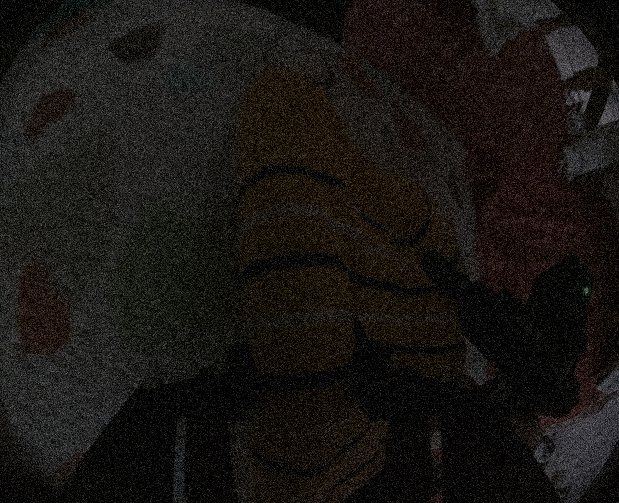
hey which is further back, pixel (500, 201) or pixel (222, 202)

Pixel (500, 201).

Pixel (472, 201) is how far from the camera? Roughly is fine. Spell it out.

Forty-eight centimetres.

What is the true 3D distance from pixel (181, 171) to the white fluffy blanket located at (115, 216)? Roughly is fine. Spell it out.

Six centimetres.

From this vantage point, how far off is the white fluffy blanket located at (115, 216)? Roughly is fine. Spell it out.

Twelve centimetres.

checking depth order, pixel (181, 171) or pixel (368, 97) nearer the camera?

Pixel (181, 171).

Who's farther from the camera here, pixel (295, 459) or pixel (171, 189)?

Pixel (171, 189).

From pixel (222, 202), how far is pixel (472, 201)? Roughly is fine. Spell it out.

Fifty-eight centimetres.

